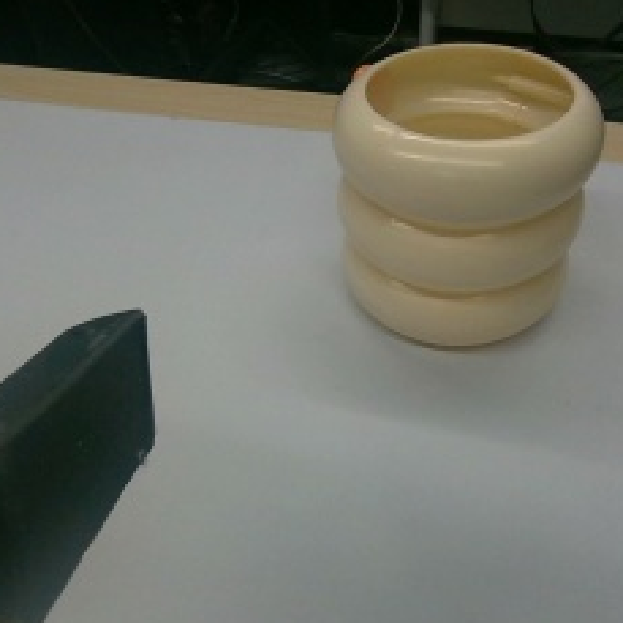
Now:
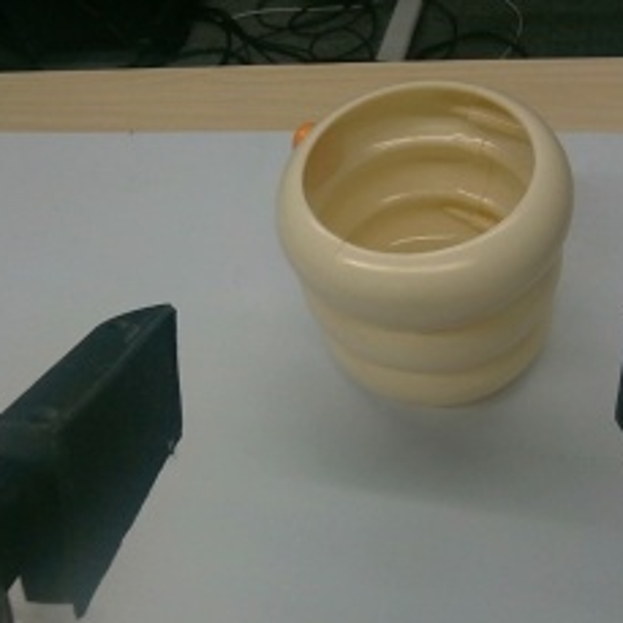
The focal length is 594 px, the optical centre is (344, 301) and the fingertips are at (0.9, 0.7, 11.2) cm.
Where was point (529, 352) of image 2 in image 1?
[542, 300]
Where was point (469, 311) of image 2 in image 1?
[502, 209]
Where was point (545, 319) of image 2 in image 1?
[560, 270]
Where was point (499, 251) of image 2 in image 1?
[530, 159]
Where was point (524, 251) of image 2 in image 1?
[554, 167]
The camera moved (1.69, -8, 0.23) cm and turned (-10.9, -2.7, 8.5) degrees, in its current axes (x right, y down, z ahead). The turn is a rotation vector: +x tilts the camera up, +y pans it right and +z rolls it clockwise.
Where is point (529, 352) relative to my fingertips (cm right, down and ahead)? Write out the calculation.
In image 1: (542, 300)
Lens distortion: small
Corrected for the turn = (542, 300) rotated by (10.9, 2.7, -8.5) degrees = (568, 152)
Shift in y = 152 − 352 = -200 px
Pixels from centre = 152 − 301 = -149 px
Depth = (focal length × move down − pixels from centre × move ahead) ÷ shift = (594 × (-8) − (-149) × 0.23) ÷ (-200) = (-4752 − (-34.27)) ÷ (-200) = -4717.73 ÷ (-200) = 23.6 cm
Right of the camera = (x − centre x) × depth ÷ focal length = (529 − 344) × 23.6 ÷ 594 = 7.4 cm
Down from the camera = (y − centre y) × depth ÷ focal length = (352 − 301) × 23.6 ÷ 594 = 2.0 cm
Offset = (right, down, depth) − fingertips = (7.4, 2.0, 23.6) − (0.9, 0.7, 11.2) = (6.5, 1.3, 12.4) cm
Between the fingers? no
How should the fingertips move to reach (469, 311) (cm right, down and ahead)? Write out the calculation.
In image 1: (502, 209)
Lens distortion: small
Corrected for the turn = (502, 209) rotated by (10.9, 2.7, -8.5) degrees = (517, 60)
Shift in y = 60 − 311 = -251 px
Pixels from centre = 60 − 301 = -241 px
Depth = (focal length × move down − pixels from centre × move ahead) ÷ shift = (594 × (-8) − (-241) × 0.23) ÷ (-251) = (-4752 − (-55.43)) ÷ (-251) = -4696.57 ÷ (-251) = 18.7 cm
Right of the camera = (x − centre x) × depth ÷ focal length = (469 − 344) × 18.7 ÷ 594 = 3.9 cm
Down from the camera = (y − centre y) × depth ÷ focal length = (311 − 301) × 18.7 ÷ 594 = 0.3 cm
Offset = (right, down, depth) − fingertips = (3.9, 0.3, 18.7) − (0.9, 0.7, 11.2) = (3.0, -0.4, 7.5) cm
Between the fingers? no
